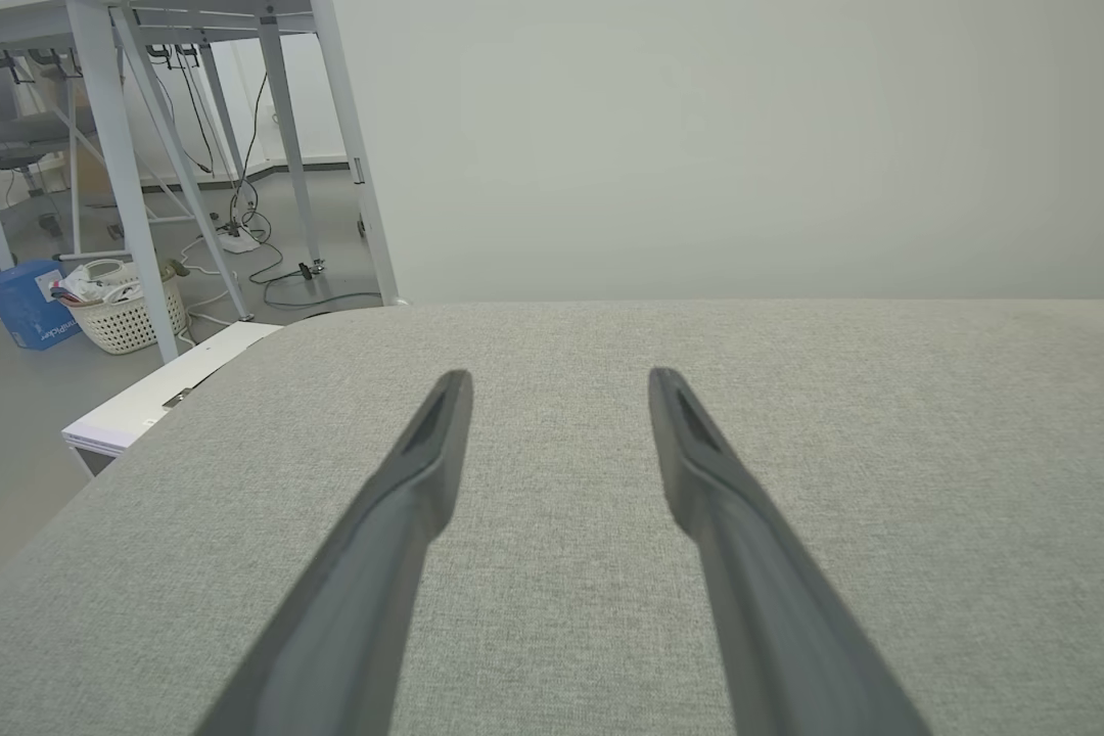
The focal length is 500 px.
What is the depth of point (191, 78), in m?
2.20
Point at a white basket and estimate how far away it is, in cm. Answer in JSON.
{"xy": [127, 307], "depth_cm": 120.4}
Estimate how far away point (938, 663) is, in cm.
18.5
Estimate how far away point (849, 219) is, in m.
0.62
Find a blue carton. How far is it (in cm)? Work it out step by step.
Position in the image: (24, 302)
Endpoints: (17, 266), (47, 348)
Size in pixels = √((47 - 17)² + (348 - 266)²) = 87 px
True size ≈ 23.1 cm
Distance = focal length · true size / size in pixels = 500 · 23.1 / 87 = 132.8 cm
